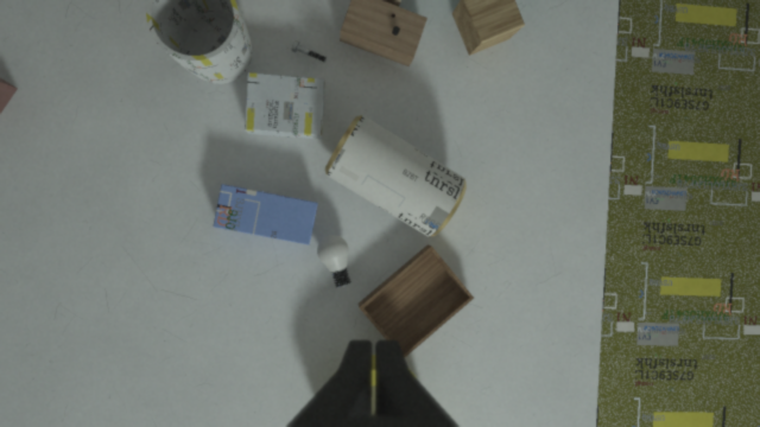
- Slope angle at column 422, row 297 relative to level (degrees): 0
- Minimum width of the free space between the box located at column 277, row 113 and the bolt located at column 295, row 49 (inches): 0.8
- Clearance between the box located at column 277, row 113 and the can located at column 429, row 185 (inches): 0.7
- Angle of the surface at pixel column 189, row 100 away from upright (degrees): 90
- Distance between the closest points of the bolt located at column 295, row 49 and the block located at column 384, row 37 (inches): 0.9
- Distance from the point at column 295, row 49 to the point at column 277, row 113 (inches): 2.8
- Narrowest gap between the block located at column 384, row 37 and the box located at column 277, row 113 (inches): 1.8
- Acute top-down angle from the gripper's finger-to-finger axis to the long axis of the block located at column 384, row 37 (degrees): 18
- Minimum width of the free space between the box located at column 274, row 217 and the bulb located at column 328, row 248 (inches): 0.3
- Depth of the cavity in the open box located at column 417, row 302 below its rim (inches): 0.8
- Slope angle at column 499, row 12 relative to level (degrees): 0
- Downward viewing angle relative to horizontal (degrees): 84
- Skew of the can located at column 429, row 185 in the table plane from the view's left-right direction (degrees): 31
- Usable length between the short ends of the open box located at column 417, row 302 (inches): 3.4
